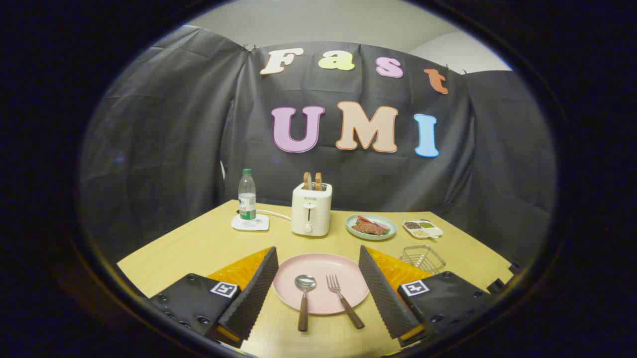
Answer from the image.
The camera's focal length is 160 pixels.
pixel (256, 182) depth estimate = 0.884 metres
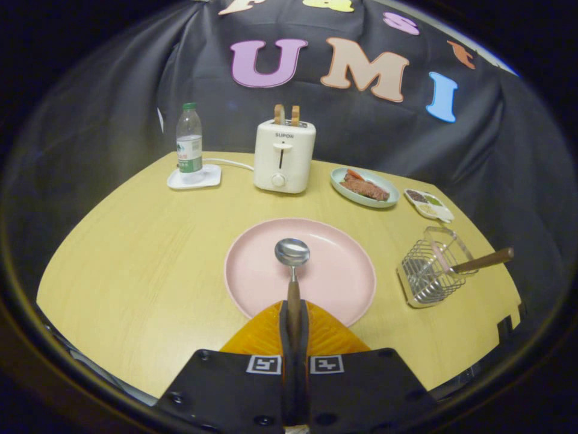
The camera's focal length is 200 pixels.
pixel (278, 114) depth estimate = 0.405 metres
